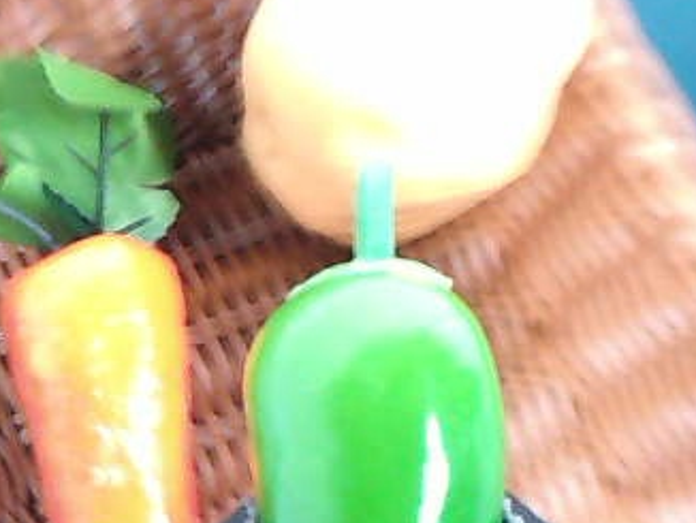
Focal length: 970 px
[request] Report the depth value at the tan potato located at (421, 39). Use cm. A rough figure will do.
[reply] 19cm
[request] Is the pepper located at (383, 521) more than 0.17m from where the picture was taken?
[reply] nope
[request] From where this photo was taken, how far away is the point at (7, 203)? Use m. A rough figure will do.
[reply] 0.22m
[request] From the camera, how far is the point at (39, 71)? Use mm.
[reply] 228mm
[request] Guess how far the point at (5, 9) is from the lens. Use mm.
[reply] 227mm
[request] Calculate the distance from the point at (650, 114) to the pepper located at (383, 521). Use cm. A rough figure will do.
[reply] 15cm
